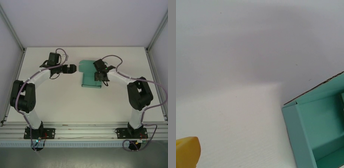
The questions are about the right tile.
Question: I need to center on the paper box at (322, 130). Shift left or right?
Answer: right

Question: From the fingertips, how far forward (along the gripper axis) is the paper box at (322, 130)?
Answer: approximately 14cm

